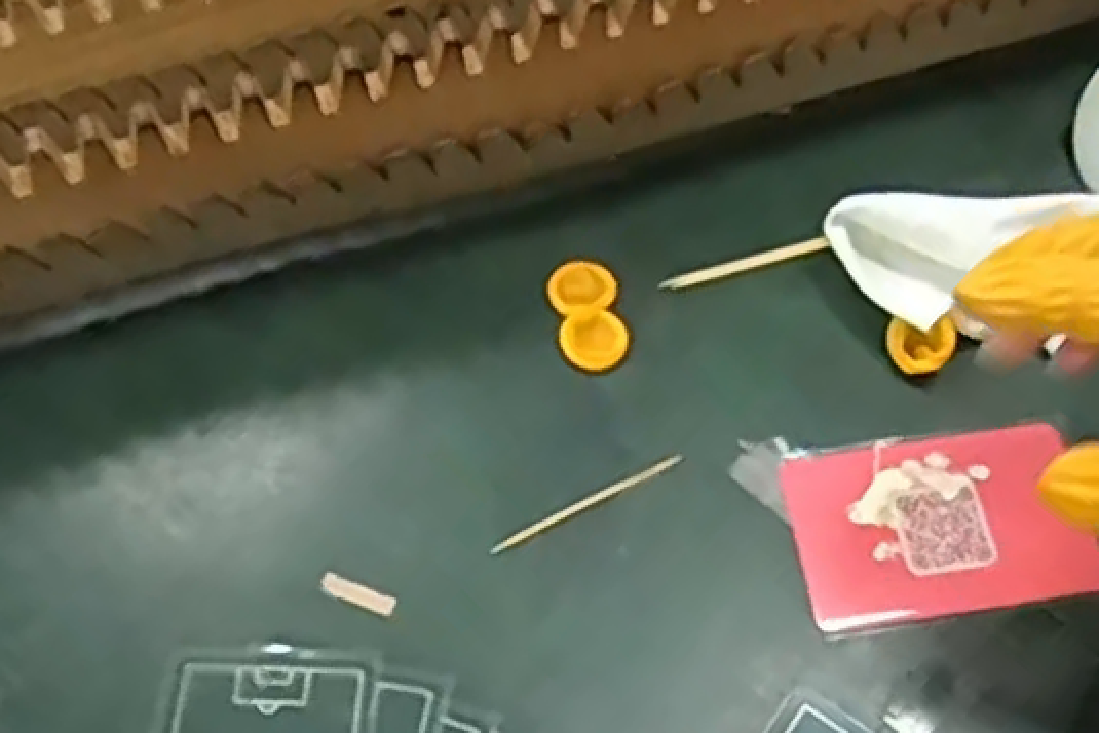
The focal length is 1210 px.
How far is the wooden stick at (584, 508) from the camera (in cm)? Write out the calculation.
Endpoints: (489, 553), (683, 455)
Real size ≈ 6.4 cm
Size in the image = sqrt((683 - 489)^2 + (553 - 455)^2) = 217 px
Depth = focal length * real size / size in the image = 1210 * 6.4 / 217 = 35.7 cm
